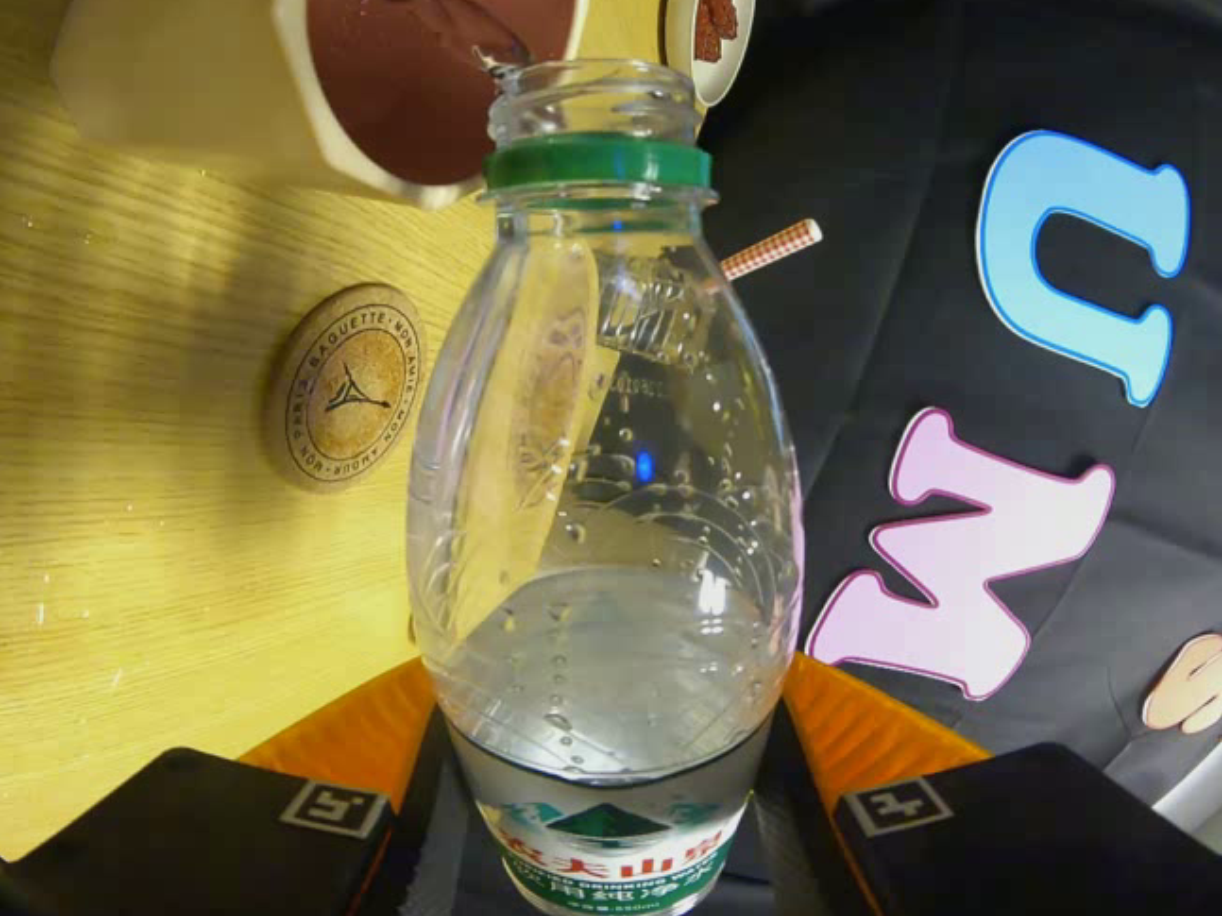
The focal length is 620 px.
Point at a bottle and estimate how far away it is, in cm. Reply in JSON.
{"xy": [603, 476], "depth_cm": 7.9}
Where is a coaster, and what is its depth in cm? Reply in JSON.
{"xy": [348, 386], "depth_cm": 24.0}
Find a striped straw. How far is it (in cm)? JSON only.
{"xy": [771, 246], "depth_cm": 31.8}
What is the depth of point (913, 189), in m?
0.606
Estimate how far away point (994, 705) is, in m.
0.553
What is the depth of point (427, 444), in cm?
8.7
